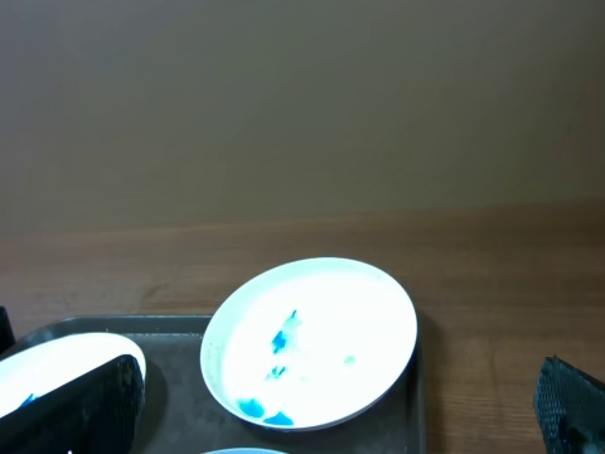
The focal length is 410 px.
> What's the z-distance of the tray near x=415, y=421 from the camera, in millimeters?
Close to 276 mm.
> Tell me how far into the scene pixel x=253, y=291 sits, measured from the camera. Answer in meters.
That's 0.403 m.
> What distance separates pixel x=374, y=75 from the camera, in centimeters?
Around 53.3 cm.
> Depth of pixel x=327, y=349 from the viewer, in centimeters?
I'd say 34.6 cm.
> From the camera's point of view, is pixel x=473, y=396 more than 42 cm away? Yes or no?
No
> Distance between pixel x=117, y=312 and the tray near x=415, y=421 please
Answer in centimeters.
I'd say 36.3 cm.
